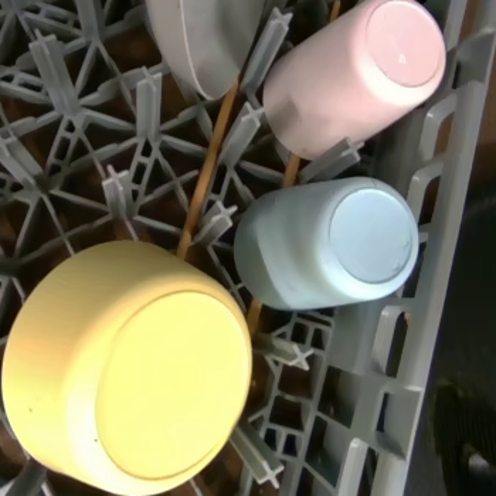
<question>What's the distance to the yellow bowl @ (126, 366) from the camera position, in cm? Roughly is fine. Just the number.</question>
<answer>18</answer>
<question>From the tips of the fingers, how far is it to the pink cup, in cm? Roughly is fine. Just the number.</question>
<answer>19</answer>
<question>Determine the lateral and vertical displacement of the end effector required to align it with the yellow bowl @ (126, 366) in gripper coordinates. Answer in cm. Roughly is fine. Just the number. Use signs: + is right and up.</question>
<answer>-3, -5</answer>
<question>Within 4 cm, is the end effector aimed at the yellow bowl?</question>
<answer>no</answer>
